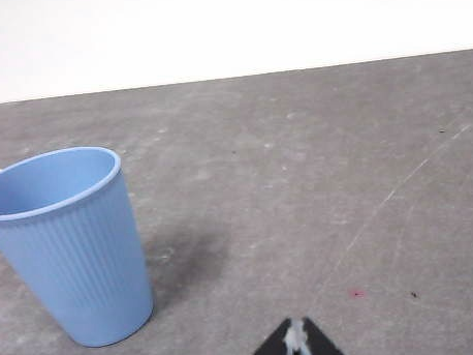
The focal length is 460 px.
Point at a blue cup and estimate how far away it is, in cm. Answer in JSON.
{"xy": [56, 212], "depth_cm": 23.3}
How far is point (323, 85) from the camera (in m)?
0.643
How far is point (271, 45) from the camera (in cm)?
70.4
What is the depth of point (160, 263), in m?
0.361
